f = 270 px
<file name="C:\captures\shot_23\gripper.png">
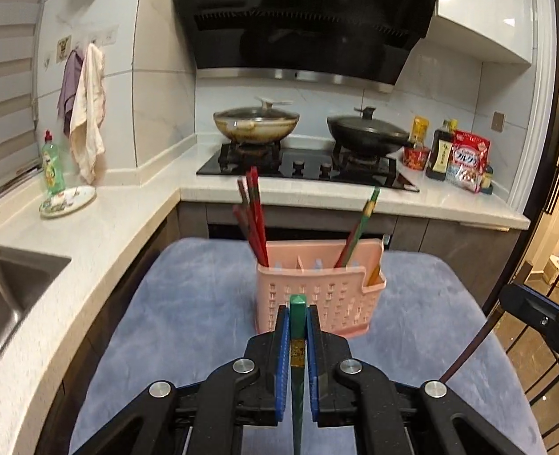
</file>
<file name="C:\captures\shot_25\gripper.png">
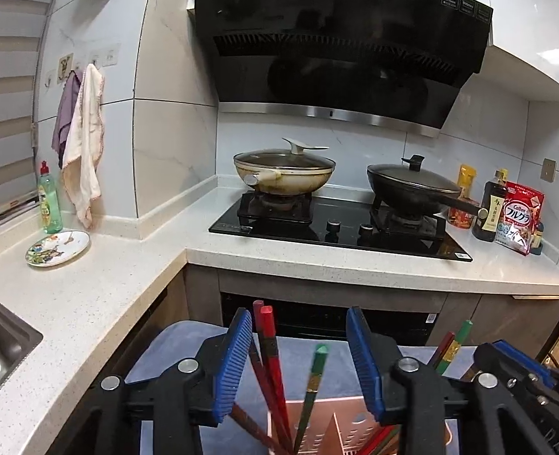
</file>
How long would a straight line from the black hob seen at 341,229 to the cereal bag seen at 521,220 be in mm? Straight line: 728 millimeters.
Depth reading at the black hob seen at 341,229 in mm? It's about 796 millimeters away.
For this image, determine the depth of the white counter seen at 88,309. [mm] I'd estimate 388 millimeters.
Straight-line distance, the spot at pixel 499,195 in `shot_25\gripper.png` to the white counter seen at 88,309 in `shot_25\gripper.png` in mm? roughly 1227 millimeters
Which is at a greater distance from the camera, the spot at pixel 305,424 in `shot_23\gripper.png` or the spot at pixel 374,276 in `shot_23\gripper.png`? I think the spot at pixel 374,276 in `shot_23\gripper.png`.
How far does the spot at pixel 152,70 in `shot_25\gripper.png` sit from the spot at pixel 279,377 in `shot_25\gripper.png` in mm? Roughly 730 millimeters in a straight line.
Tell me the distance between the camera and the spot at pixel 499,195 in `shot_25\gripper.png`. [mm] Roughly 753 millimeters from the viewpoint.
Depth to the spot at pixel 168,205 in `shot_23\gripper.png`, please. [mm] 697 millimeters.
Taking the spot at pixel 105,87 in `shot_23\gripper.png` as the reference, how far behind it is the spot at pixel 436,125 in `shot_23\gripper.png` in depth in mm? About 567 millimeters.
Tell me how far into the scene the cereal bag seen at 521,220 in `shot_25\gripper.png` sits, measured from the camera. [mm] That's 730 millimeters.
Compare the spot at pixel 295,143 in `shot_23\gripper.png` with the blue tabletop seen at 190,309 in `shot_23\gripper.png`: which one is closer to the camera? That's the blue tabletop seen at 190,309 in `shot_23\gripper.png`.
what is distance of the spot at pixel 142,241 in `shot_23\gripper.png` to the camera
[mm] It's about 563 millimeters away.
